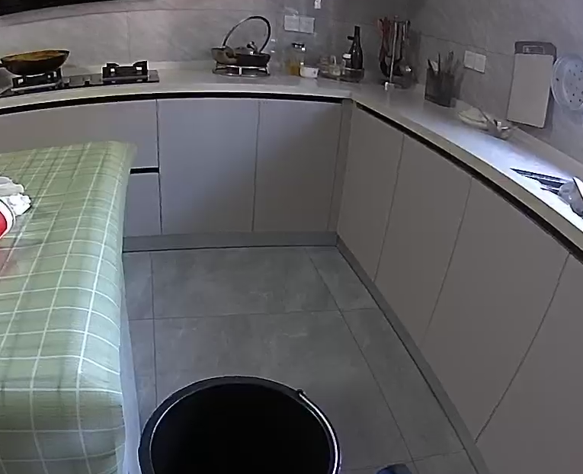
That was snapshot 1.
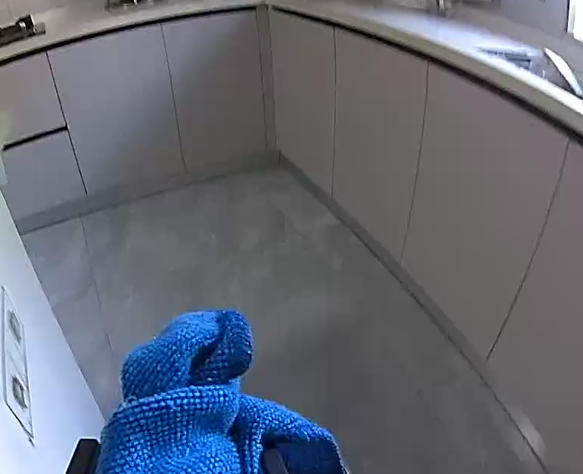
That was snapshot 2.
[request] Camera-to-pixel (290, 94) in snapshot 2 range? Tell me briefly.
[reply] Roughly 6.0 ft.
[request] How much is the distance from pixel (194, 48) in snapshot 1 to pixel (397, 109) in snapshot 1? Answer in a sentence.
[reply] That's roughly 3.7 ft.
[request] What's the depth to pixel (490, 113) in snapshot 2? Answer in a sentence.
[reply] The camera is 3.2 ft from pixel (490, 113) in snapshot 2.
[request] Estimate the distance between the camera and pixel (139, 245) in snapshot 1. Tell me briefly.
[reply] About 7.0 ft from the camera.
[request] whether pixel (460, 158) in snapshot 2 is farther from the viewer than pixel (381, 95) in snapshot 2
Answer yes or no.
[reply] no
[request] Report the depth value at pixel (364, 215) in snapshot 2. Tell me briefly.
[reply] Roughly 5.4 ft.
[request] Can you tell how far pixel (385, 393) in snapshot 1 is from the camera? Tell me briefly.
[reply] Around 5.0 ft.
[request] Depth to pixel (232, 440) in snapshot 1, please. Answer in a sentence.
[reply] The camera is 2.0 ft from pixel (232, 440) in snapshot 1.
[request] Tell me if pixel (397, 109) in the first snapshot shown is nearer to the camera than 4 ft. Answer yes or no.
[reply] no
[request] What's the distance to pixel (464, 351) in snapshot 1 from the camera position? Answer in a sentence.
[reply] I'd estimate 4.5 ft.
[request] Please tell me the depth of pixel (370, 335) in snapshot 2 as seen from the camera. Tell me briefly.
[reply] About 4.5 ft.
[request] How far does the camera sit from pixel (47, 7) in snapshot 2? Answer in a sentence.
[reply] I'd say 5.8 ft.
